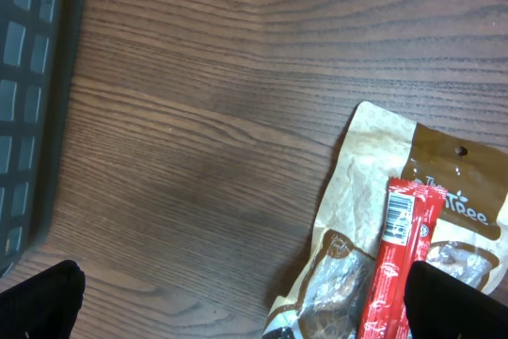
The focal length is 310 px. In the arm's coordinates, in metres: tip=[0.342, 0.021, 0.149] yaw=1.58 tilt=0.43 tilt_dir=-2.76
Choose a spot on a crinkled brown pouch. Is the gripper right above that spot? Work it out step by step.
Crinkled brown pouch: pixel (487, 225)
Going straight down, the gripper lands at: (269, 201)
Gap right in the picture ≈ 0.149 m
Gap up in the picture ≈ -0.008 m
Picture right, in the arm's axes = (cos(yaw), sin(yaw)) = (cos(1.58), sin(1.58)) = (-0.009, 1.000)
Picture up, in the arm's axes = (-sin(yaw), cos(yaw)) = (-1.000, -0.009)
Move = gap right × picture right + gap up × picture up = 0.149 × (-0.009, 1.000) + (-0.008) × (-1.000, -0.009) = (0.007, 0.149) m
New position = tip + move = (0.342, 0.021) + (0.007, 0.149) = (0.349, 0.170) m
Length of the move = √(0.007² + 0.149²) = 0.149 m
Lined up (within 0.02 m)? 0.149 ≥ 0.02, so no
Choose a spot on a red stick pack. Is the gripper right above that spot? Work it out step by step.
Red stick pack: pixel (414, 205)
Going straight down, the gripper lands at: (269, 201)
Gap right in the picture ≈ 0.098 m
Gap up in the picture ≈ 0.005 m
Picture right, in the arm's axes = (cos(yaw), sin(yaw)) = (cos(1.58), sin(1.58)) = (-0.009, 1.000)
Picture up, in the arm's axes = (-sin(yaw), cos(yaw)) = (-1.000, -0.009)
Move = gap right × picture right + gap up × picture up = 0.098 × (-0.009, 1.000) + 0.005 × (-1.000, -0.009) = (-0.006, 0.098) m
New position = tip + move = (0.342, 0.021) + (-0.006, 0.098) = (0.336, 0.119) m
Length of the move = √((-0.006)² + 0.098²) = 0.098 m
Lined up (within 0.02 m)? 0.098 ≥ 0.02, so no
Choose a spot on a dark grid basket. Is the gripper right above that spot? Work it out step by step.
Dark grid basket: pixel (7, 39)
Going straight down, the gripper lands at: (269, 201)
Gap right in the picture ≈ -0.156 m
Gap up in the picture ≈ 0.107 m
Picture right, in the arm's axes = (cos(yaw), sin(yaw)) = (cos(1.58), sin(1.58)) = (-0.009, 1.000)
Picture up, in the arm's axes = (-sin(yaw), cos(yaw)) = (-1.000, -0.009)
Move = gap right × picture right + gap up × picture up = -0.156 × (-0.009, 1.000) + 0.107 × (-1.000, -0.009) = (-0.106, -0.157) m
New position = tip + move = (0.342, 0.021) + (-0.106, -0.157) = (0.236, -0.136) m
Length of the move = √((-0.106)² + (-0.157)²) = 0.189 m
Lined up (within 0.02 m)? 0.189 ≥ 0.02, so no
